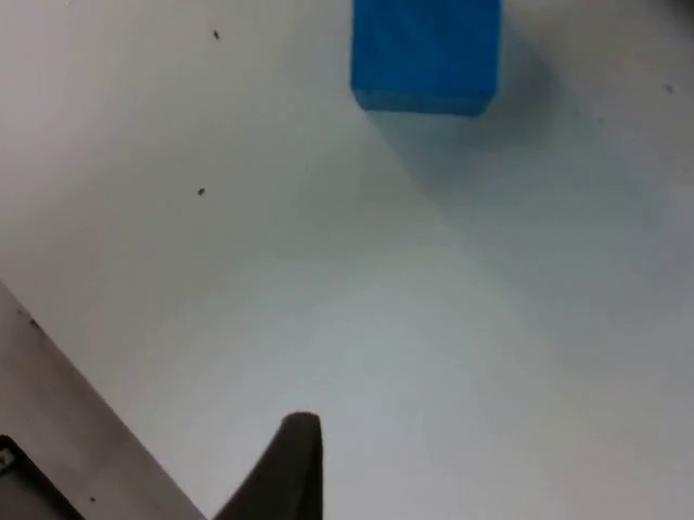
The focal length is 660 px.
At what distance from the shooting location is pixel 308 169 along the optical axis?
0.893ft

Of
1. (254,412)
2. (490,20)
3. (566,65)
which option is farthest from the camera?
(254,412)

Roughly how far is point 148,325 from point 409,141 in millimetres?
135

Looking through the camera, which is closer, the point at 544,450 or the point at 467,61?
the point at 467,61

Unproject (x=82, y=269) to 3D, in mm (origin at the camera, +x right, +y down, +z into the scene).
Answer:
(-112, -4, 284)

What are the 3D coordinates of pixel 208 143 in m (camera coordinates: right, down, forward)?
(-0.057, -0.056, 0.274)

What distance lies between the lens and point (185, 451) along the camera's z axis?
0.29m

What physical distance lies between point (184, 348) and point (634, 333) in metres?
0.19

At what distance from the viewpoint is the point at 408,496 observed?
284 millimetres

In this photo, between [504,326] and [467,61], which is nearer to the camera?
[467,61]

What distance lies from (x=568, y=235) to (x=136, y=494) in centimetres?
21.5

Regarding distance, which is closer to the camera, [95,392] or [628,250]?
[628,250]

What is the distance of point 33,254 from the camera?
0.28m

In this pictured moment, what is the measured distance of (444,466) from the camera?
0.28m

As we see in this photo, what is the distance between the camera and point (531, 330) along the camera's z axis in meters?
0.27

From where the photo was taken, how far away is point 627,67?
0.848ft

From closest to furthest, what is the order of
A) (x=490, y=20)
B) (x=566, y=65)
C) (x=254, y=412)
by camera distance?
1. (x=490, y=20)
2. (x=566, y=65)
3. (x=254, y=412)

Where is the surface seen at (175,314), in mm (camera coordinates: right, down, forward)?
(-73, 15, 283)

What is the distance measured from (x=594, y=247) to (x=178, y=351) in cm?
17.8

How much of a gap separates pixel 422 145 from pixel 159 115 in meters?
0.11

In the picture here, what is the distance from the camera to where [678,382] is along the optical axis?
0.27 meters

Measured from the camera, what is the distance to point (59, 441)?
11.53 inches

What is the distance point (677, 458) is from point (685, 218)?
9.8 cm
